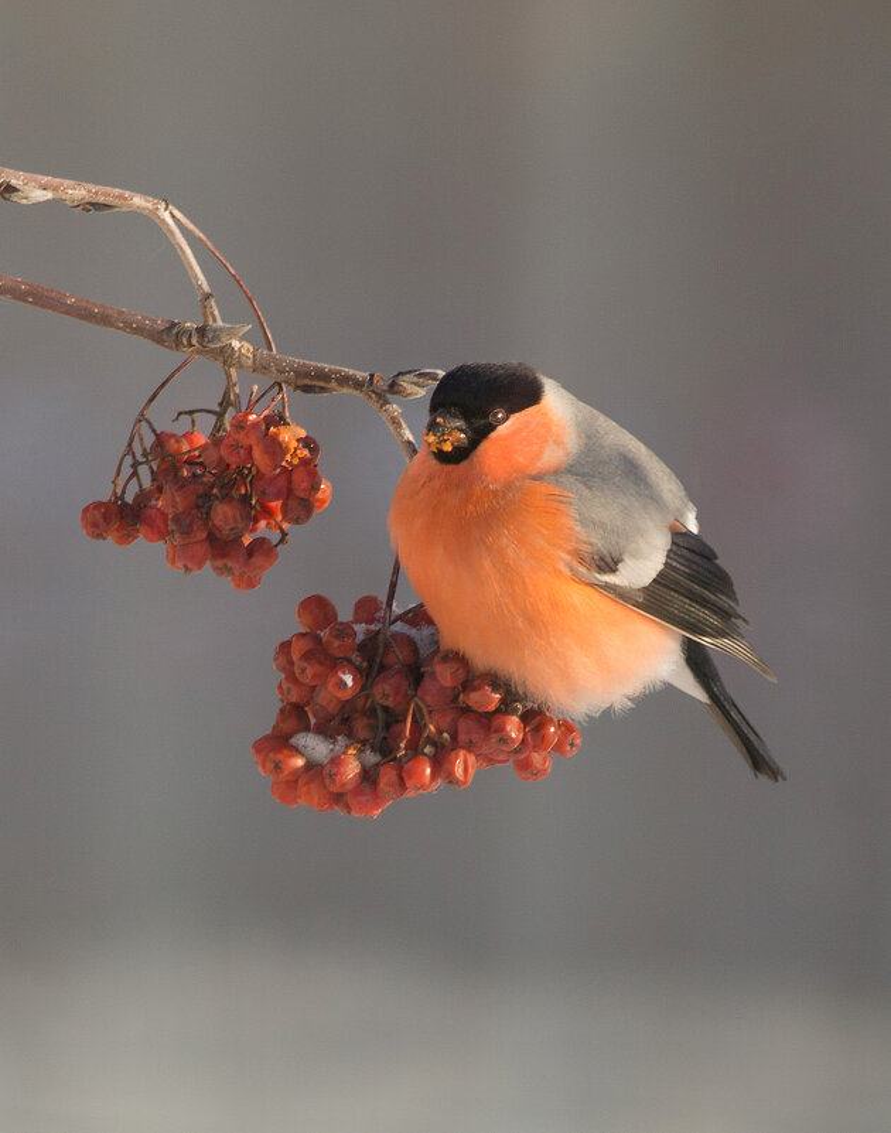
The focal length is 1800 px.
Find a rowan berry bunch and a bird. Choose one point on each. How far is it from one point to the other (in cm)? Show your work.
Rowan berry bunch: at (391, 713), depth ≈ 47.0 cm
Bird: at (565, 555), depth ≈ 48.7 cm
Offset in the image plane ≈ 6.2 cm
Depth offset = 48.7 - 47.0 = 1.7 cm
Distance = √(offset in the image plane² + depth offset²) = √(6.2² + 1.7²) = 6.4 cm
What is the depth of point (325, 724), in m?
0.471
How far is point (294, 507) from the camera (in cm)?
47.5
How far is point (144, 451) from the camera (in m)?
0.490
